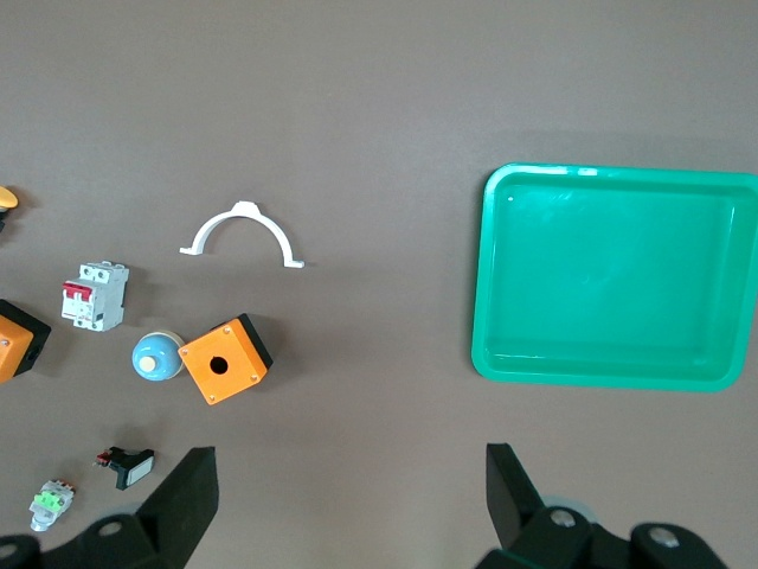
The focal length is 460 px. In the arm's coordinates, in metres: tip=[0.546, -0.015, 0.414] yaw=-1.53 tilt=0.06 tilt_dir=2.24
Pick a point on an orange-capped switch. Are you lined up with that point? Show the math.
Orange-capped switch: pixel (227, 360)
Spot straight below the gripper: (385, 284)
Error right in the image: about -0.181 m
Error up in the image: about -0.081 m
Image right, in the arm's axes = (cos(yaw), sin(yaw)) = (cos(-1.53), sin(-1.53)) = (0.041, -0.999)
Image up, in the arm's axes = (-sin(yaw), cos(yaw)) = (0.999, 0.041)
Move = error right * image right + error up * image up = -0.181 * (0.041, -0.999) + (-0.081) * (0.999, 0.041) = (-0.088, 0.177) m
Goal = tip + move = (0.546, -0.015) + (-0.088, 0.177) = (0.458, 0.162) m
Length of the move = sqrt((-0.088)^2 + 0.177^2) = 0.198 m
Lined up (within 0.02 m)? 0.198 >= 0.02, so no
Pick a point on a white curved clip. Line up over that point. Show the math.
White curved clip: pixel (249, 210)
Spot straight below the gripper: (385, 284)
Error right in the image: about -0.163 m
Error up in the image: about 0.093 m
Image right, in the arm's axes = (cos(yaw), sin(yaw)) = (cos(-1.53), sin(-1.53)) = (0.041, -0.999)
Image up, in the arm's axes = (-sin(yaw), cos(yaw)) = (0.999, 0.041)
Move = error right * image right + error up * image up = -0.163 * (0.041, -0.999) + 0.093 * (0.999, 0.041) = (0.086, 0.167) m
Goal = tip + move = (0.546, -0.015) + (0.086, 0.167) = (0.632, 0.152) m
Length of the move = sqrt(0.086^2 + 0.167^2) = 0.188 m
Already lined up (within 0.02 m)? 0.188 >= 0.02, so no
